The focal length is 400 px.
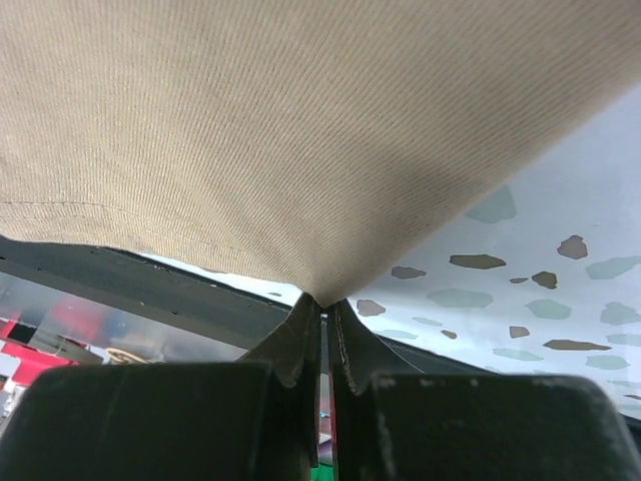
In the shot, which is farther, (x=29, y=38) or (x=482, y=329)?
(x=482, y=329)

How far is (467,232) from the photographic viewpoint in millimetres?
93

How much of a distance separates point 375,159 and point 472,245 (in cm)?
3.9

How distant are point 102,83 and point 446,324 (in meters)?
0.133

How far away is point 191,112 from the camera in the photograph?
7.6 centimetres

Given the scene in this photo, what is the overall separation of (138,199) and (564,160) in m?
0.104

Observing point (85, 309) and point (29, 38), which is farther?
point (85, 309)

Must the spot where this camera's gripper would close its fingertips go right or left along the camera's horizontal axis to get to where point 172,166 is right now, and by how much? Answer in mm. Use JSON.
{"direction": "left", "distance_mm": 36}

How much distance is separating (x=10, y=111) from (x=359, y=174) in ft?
0.256

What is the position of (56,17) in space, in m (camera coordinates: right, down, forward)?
(-0.045, -0.038, 0.064)

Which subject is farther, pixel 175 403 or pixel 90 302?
pixel 90 302

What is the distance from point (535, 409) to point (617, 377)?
0.549ft

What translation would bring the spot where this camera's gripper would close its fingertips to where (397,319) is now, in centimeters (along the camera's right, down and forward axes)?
(2.9, 1.2, 1.1)

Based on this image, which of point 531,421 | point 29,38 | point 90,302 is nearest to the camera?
point 531,421

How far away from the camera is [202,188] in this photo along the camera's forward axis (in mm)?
99

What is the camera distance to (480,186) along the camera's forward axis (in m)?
0.074

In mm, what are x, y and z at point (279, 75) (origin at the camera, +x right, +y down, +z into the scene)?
(-8, -28, 64)

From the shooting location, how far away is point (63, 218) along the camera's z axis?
0.122m

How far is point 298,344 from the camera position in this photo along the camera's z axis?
0.291ft

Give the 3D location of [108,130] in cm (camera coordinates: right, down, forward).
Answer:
(-5.0, -2.6, 8.8)

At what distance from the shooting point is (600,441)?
30mm

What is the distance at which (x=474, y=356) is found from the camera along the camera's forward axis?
180 mm

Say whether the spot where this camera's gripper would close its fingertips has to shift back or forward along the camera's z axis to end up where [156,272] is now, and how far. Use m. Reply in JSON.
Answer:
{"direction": "forward", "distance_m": 0.031}

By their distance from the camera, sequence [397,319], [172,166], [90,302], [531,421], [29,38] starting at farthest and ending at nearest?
[90,302] > [397,319] > [172,166] > [29,38] > [531,421]

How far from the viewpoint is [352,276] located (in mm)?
114

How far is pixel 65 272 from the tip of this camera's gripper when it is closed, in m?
0.161

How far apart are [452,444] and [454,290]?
0.098 metres
